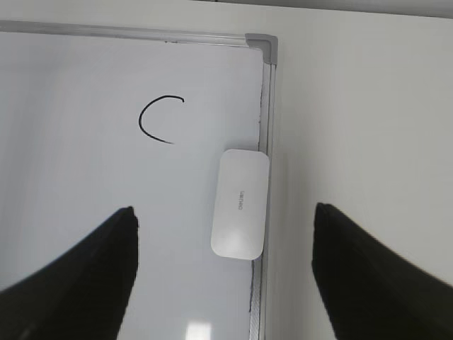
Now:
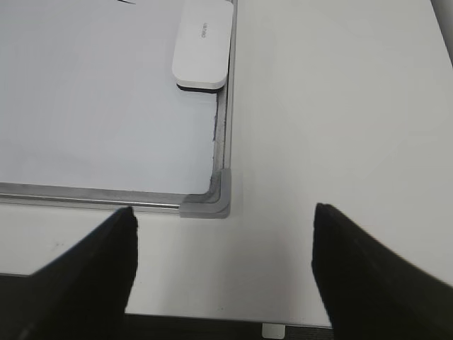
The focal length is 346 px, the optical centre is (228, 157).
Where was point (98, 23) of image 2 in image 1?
[139, 171]
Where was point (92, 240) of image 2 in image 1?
on the gripper
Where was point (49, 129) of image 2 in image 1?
hidden
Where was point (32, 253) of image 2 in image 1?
out of view
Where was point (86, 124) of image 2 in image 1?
[136, 296]
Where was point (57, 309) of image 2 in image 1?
on the gripper
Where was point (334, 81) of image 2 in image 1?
hidden
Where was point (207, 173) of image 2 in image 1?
out of view
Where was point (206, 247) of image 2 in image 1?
out of view
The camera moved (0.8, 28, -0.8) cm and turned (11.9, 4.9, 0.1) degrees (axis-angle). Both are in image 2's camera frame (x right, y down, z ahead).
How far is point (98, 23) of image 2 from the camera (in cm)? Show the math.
Match in image 1: (139, 171)
Lens distortion: small
Without the rotation = (139, 171) rotated by (-11.9, -4.9, -0.1) degrees = (103, 246)
Parallax in y = 246 − 23 = 223 px
Pixels from centre = 246 − 157 = 89 px
Depth = (focal length × move down − pixels from centre × move ahead) ÷ parallax = (346 × 28 − 89 × (-0.8)) ÷ 223 = (9688 − (-71.2)) ÷ 223 = 9759.2 ÷ 223 = 43.8 cm
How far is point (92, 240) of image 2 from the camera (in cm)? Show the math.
Match in image 1: it moves with the camera, so can't triangulate
Depth by eye ≈ 9.3 cm
